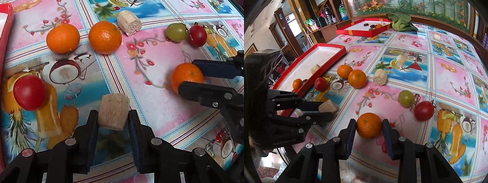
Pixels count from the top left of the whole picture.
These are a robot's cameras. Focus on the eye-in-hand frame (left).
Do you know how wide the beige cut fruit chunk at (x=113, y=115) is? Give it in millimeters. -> 23 mm
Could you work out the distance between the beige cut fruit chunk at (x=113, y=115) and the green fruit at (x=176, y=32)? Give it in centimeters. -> 13 cm
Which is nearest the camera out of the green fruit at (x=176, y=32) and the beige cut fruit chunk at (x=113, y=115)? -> The beige cut fruit chunk
